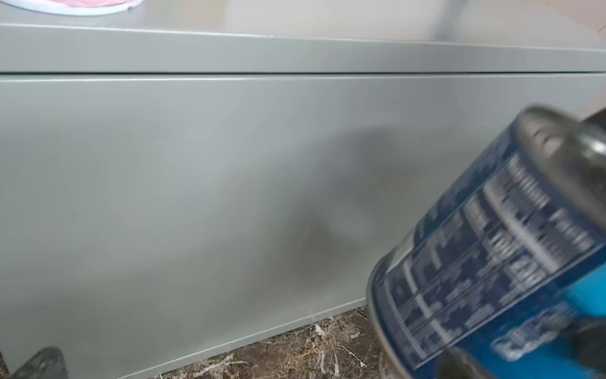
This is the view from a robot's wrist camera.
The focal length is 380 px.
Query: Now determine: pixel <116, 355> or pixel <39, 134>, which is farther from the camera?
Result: pixel <116, 355>
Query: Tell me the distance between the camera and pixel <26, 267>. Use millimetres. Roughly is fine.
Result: 205
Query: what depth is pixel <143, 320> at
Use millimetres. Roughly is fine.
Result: 305
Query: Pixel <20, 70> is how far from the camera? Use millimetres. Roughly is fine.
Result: 132
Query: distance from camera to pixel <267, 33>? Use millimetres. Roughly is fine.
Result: 178
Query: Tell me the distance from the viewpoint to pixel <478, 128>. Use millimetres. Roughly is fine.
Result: 343
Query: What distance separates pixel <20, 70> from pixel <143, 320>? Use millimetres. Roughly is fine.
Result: 226
